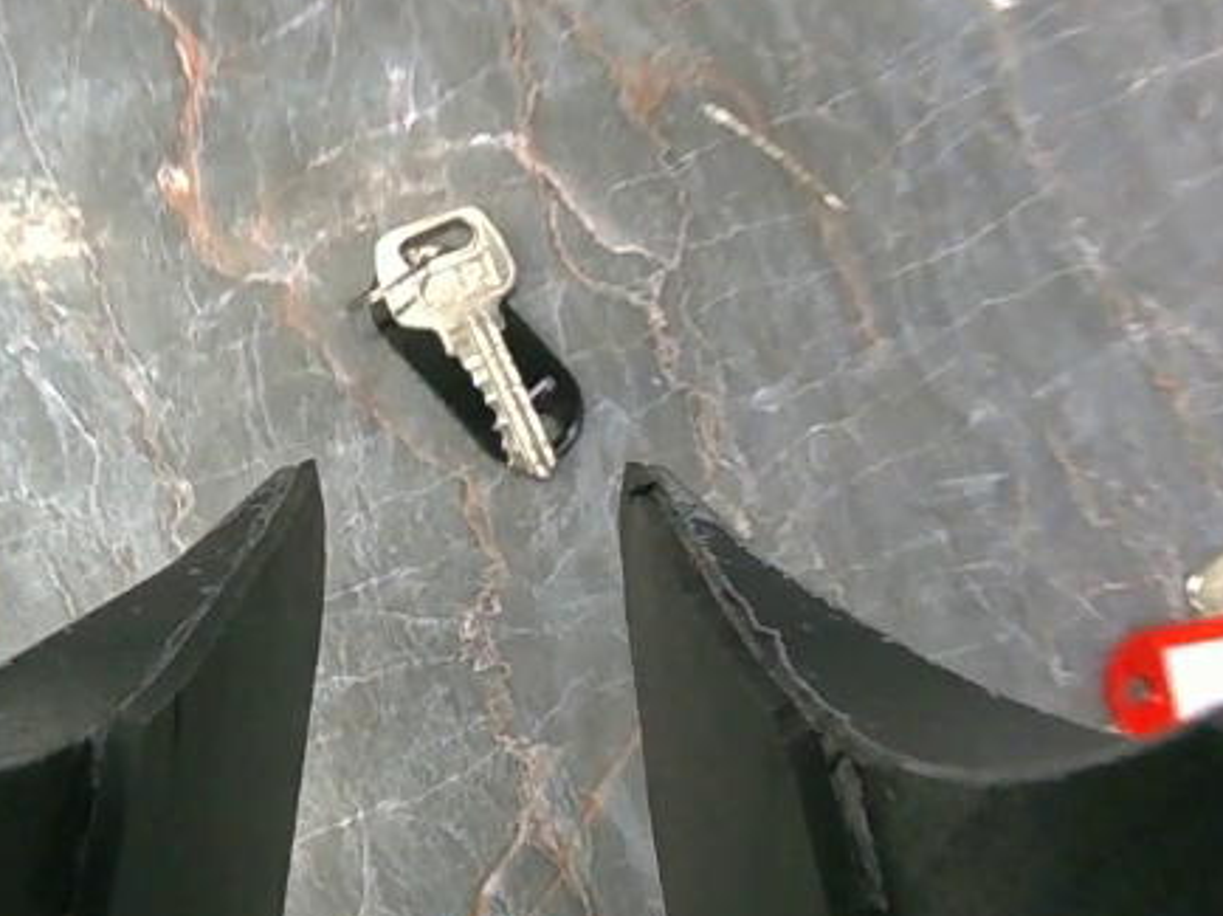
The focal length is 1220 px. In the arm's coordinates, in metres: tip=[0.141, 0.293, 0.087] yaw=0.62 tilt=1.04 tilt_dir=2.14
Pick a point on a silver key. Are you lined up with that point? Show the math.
Silver key: at (443, 263)
Spot straight below the gripper: (444, 508)
Offset right in the picture ≈ 0.000 m
Offset up in the picture ≈ 0.046 m
Picture right, in the arm's axes = (cos(yaw), sin(yaw)) = (cos(0.62), sin(0.62)) = (0.814, 0.581)
Picture up, in the arm's axes = (-sin(yaw), cos(yaw)) = (-0.581, 0.814)
Move = offset right * picture right + offset up * picture up = 0.000 * (0.814, 0.581) + 0.046 * (-0.581, 0.814) = (-0.027, 0.037) m
Goal = tip + move = (0.141, 0.293) + (-0.027, 0.037) = (0.114, 0.330) m
Length of the move = sqrt((-0.027)^2 + 0.037^2) = 0.046 m
Lined up (within 0.02 m)? 0.046 >= 0.02, so no
